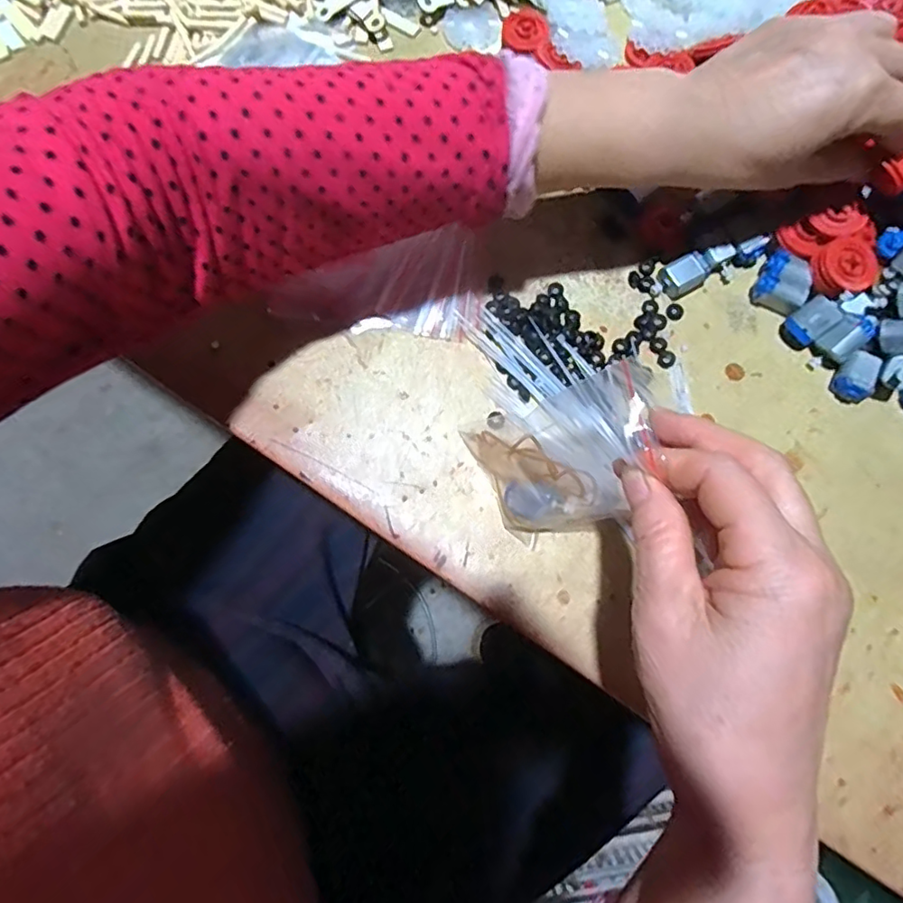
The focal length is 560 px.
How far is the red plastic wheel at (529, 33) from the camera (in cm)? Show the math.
Edge pixels: (501, 32), (550, 31)
Real size: about 3.3 cm
Apparent size = sqrt((550 - 501)^2 + (32 - 31)^2) = 49 px
Distance = focal length * real size / apparent size = 560 * 3.3 / 49 = 37.7 cm
